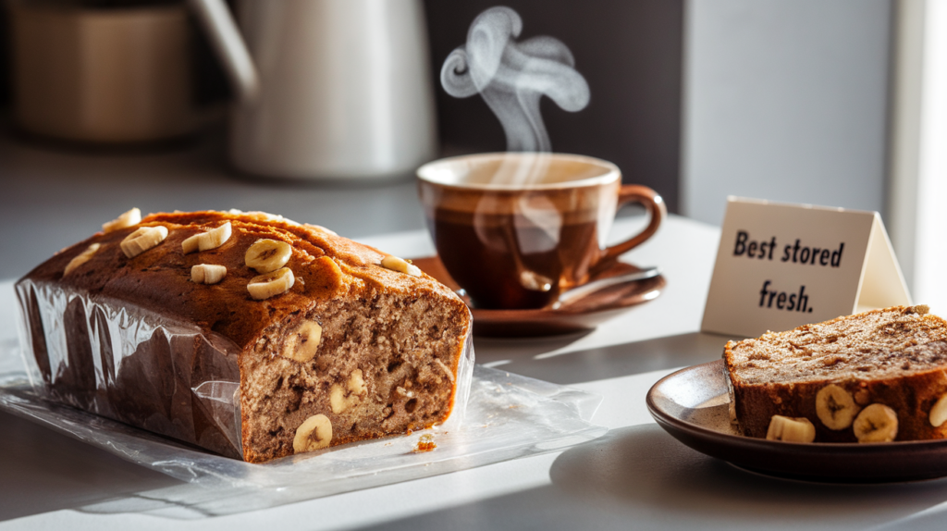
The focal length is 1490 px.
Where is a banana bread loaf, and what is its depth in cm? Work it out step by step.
Position in the image: (243, 332)
Edge pixels: (24, 310), (471, 363)
Apparent size = √((471 − 24)² + (363 − 310)²) = 450 px
Actual size ≈ 19.8 cm
Distance = focal length × actual size ÷ apparent size = 1490 × 19.8 ÷ 450 = 65.6 cm
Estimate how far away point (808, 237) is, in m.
0.77
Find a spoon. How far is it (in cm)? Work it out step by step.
Position in the image: (601, 285)
Edge pixels: (546, 307), (658, 269)
Apparent size = √((658 − 546)² + (307 − 269)²) = 118 px
Actual size ≈ 6.6 cm
Distance = focal length × actual size ÷ apparent size = 1490 × 6.6 ÷ 118 = 83.3 cm
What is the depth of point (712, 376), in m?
0.65
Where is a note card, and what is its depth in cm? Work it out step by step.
Position in the image: (797, 267)
Edge pixels: (710, 280), (894, 255)
Apparent size = √((894 − 710)² + (280 − 255)²) = 186 px
Actual size ≈ 9.5 cm
Distance = focal length × actual size ÷ apparent size = 1490 × 9.5 ÷ 186 = 76.1 cm
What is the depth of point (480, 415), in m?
0.68
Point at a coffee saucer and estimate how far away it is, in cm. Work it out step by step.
Position in the image: (559, 315)
Edge pixels: (415, 264), (659, 292)
Apparent size = √((659 − 415)² + (292 − 264)²) = 246 px
Actual size ≈ 12.7 cm
Distance = focal length × actual size ÷ apparent size = 1490 × 12.7 ÷ 246 = 76.9 cm
